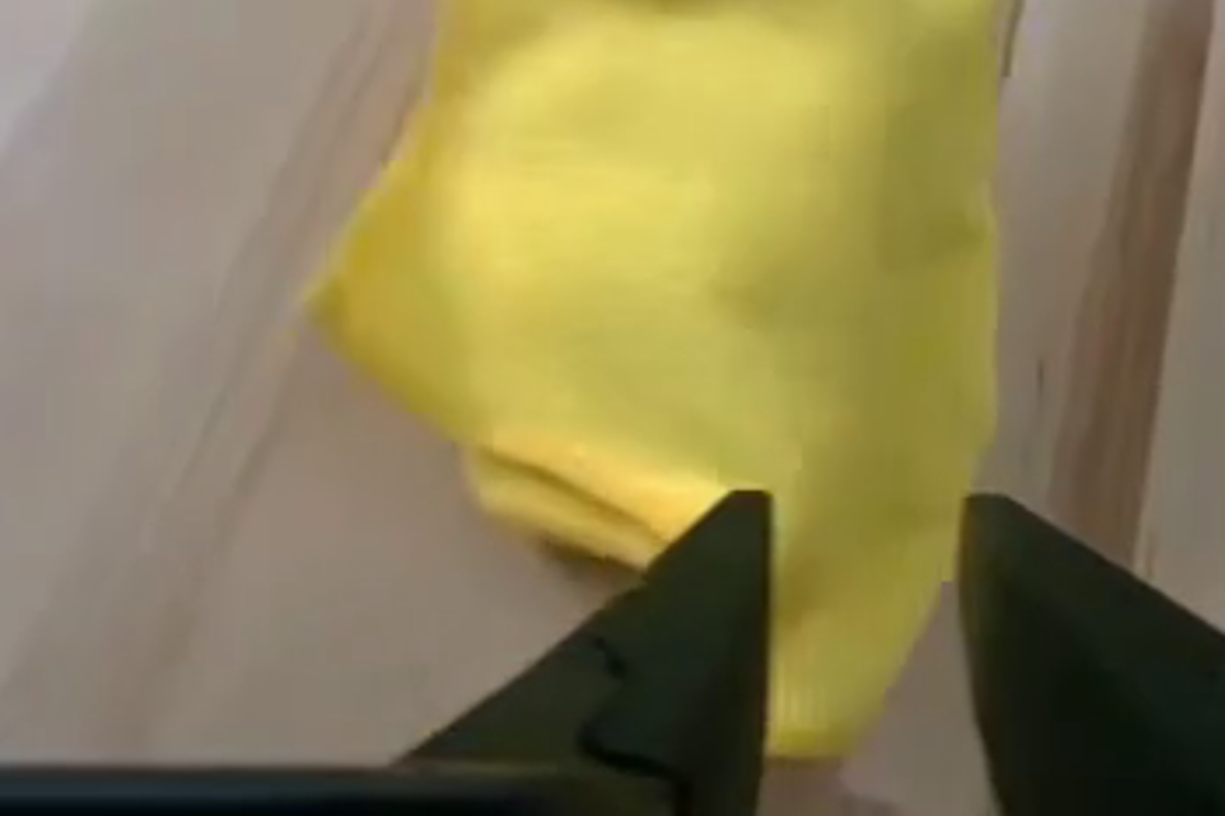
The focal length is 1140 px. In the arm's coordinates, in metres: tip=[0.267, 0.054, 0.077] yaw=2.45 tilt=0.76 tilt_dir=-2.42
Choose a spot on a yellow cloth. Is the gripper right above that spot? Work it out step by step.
Yellow cloth: at (659, 278)
Where the gripper would land: (757, 683)
Gap right in the image ≈ -0.022 m
Gap up in the image ≈ 0.041 m
Image right, in the arm's axes = (cos(yaw), sin(yaw)) = (cos(2.45), sin(2.45)) = (-0.770, 0.638)
Image up, in the arm's axes = (-sin(yaw), cos(yaw)) = (-0.638, -0.770)
Move = gap right × image right + gap up × image up = -0.022 × (-0.770, 0.638) + 0.041 × (-0.638, -0.770) = (-0.009, -0.046) m
Target = tip + move = (0.267, 0.054) + (-0.009, -0.046) = (0.258, 0.008) m
Distance to move = √((-0.009)² + (-0.046)²) = 0.047 m
Lined up (within 0.02 m)? 0.047 ≥ 0.02, so no
